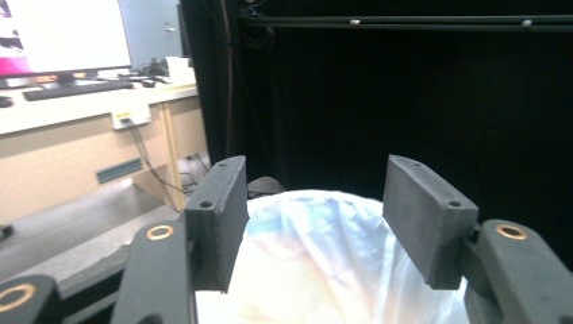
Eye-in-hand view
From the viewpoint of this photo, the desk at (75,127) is 122 centimeters away.
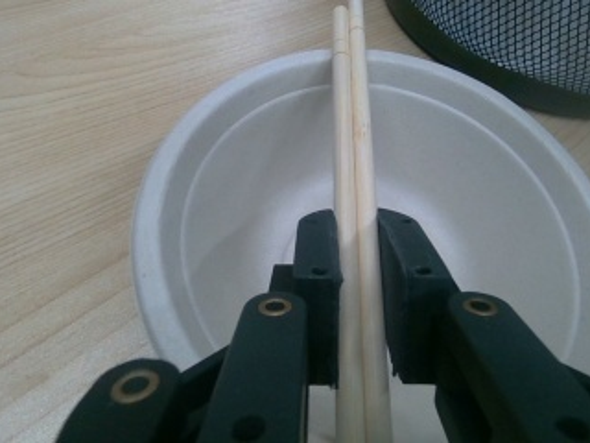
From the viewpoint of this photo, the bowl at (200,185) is 12 centimeters away.
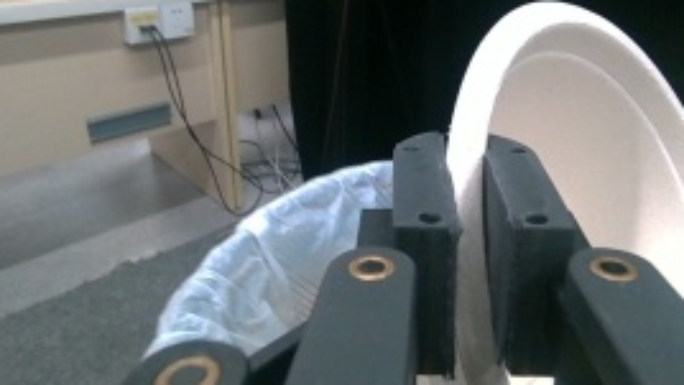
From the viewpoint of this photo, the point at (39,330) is 139 centimeters away.
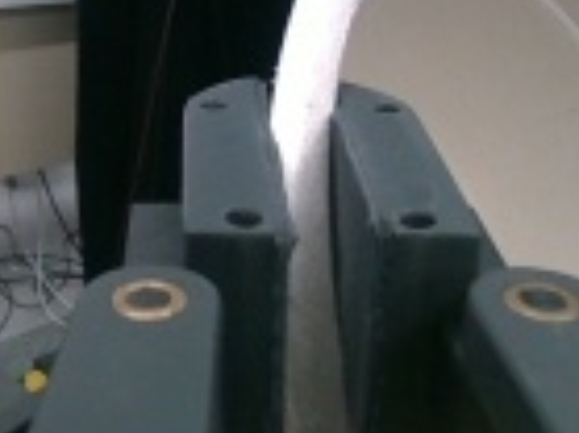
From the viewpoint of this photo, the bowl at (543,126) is 21 centimeters away.
